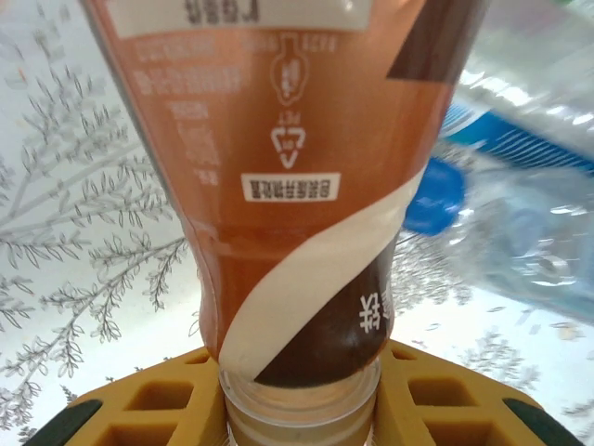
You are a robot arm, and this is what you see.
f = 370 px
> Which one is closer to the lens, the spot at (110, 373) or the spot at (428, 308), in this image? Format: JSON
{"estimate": "spot at (110, 373)"}
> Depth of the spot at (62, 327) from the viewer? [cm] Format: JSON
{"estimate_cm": 15.5}
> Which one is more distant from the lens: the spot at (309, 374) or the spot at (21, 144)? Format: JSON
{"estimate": "spot at (21, 144)"}
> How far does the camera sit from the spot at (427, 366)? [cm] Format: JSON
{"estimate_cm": 7.4}
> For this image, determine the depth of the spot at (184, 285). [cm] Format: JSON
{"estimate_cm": 16.3}
